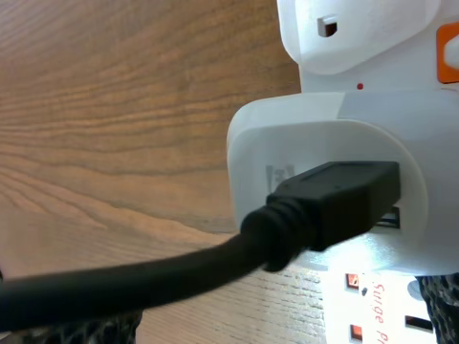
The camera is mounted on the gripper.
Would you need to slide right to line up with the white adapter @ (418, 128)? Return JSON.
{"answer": true}
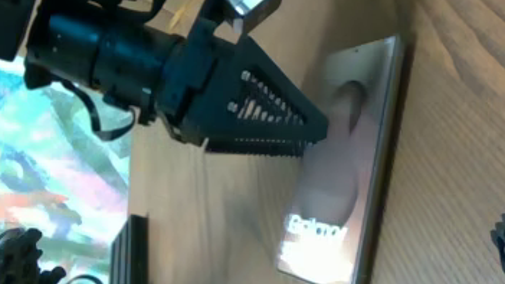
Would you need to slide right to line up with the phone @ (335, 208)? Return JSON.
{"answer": true}
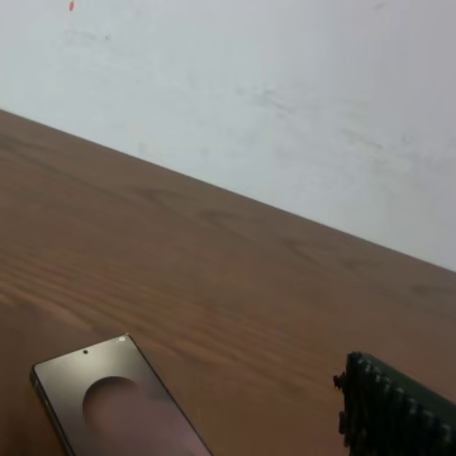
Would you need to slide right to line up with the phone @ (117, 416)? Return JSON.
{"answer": false}
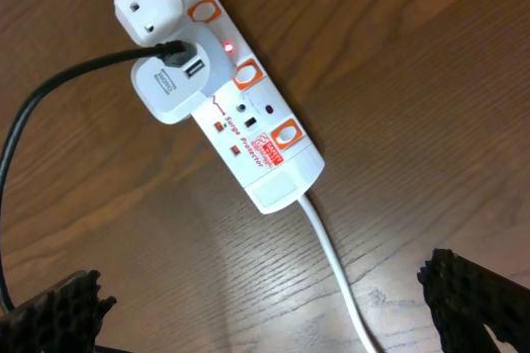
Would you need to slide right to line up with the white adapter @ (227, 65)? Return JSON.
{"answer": false}
